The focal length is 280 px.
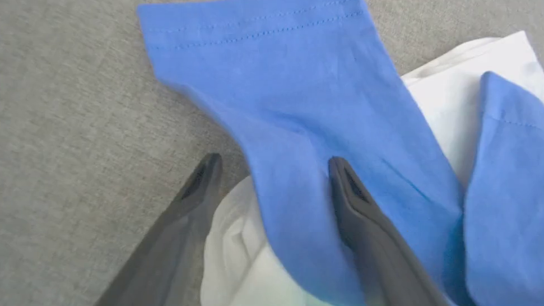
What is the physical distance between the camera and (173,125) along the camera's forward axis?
11.2 cm

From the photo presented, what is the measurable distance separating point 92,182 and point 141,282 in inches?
2.31

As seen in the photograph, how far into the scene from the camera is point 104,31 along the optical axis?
4.31 inches

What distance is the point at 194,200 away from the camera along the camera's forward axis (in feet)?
0.29

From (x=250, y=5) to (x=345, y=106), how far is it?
0.07 m

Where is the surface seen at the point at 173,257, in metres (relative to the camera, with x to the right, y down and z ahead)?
(-0.025, 0.027, 0.072)

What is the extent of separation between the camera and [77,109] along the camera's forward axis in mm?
104

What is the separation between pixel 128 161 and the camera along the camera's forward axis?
106 millimetres

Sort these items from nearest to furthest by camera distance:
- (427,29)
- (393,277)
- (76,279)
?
(393,277), (76,279), (427,29)

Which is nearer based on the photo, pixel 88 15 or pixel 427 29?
pixel 88 15

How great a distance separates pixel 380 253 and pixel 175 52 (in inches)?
4.17

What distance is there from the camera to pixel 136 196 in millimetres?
106

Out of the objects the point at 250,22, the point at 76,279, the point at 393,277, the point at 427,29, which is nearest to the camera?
the point at 393,277

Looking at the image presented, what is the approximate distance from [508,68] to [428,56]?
0.157 ft

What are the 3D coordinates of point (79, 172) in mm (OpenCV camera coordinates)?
(-73, 7, 102)

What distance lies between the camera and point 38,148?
100mm

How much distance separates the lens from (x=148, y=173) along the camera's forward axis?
0.11 meters

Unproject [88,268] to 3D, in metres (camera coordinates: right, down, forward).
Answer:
(-0.068, 0.043, 0.101)

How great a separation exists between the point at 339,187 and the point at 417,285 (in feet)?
0.12

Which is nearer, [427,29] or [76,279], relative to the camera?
[76,279]

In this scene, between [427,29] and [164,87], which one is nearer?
[164,87]

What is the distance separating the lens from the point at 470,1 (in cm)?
16.5
